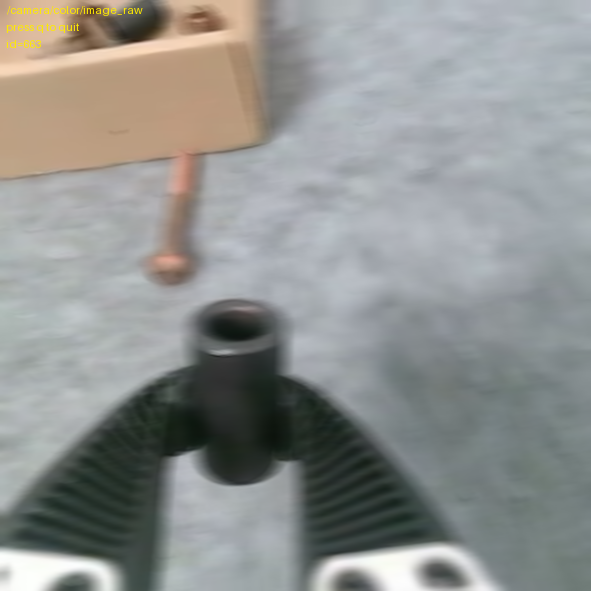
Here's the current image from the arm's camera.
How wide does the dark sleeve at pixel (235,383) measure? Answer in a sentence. Side to side, the width of the dark sleeve at pixel (235,383) is about 20 mm.
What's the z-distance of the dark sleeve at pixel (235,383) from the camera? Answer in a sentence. Relative to the camera, the dark sleeve at pixel (235,383) sits at a depth of 113 mm.
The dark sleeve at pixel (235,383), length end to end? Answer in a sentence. The length of the dark sleeve at pixel (235,383) is about 42 mm.
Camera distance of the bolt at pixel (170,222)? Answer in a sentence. From where the picture was taken, the bolt at pixel (170,222) is about 262 mm away.
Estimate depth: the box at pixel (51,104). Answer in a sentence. The distance from the camera to the box at pixel (51,104) is 255 mm.
